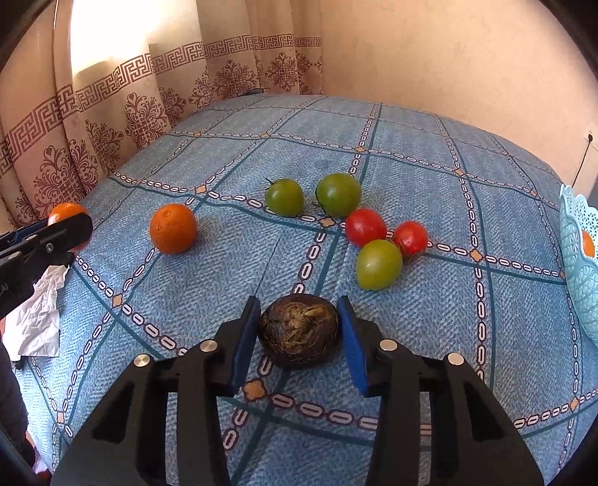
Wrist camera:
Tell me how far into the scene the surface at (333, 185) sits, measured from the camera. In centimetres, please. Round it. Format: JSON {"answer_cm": 16}
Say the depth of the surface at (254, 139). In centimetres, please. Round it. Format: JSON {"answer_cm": 28}
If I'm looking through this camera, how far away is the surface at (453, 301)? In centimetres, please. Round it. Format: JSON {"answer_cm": 12}
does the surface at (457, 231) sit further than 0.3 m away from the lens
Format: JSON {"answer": false}
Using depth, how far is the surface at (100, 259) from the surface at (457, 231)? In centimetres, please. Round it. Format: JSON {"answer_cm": 33}
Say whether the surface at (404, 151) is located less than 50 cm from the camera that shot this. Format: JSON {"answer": true}
